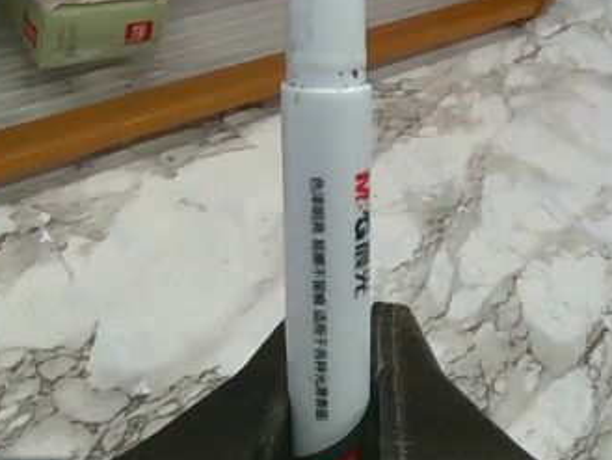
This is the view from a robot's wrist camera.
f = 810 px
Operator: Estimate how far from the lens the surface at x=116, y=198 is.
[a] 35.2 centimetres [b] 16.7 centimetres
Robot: a
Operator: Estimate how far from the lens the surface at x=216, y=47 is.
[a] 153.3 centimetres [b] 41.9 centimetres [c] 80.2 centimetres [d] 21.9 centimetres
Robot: b
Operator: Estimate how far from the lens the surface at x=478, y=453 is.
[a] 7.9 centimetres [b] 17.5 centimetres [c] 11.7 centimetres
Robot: a
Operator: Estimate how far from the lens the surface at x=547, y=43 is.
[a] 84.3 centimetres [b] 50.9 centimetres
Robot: b
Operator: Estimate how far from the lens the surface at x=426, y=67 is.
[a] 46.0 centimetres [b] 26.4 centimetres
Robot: a
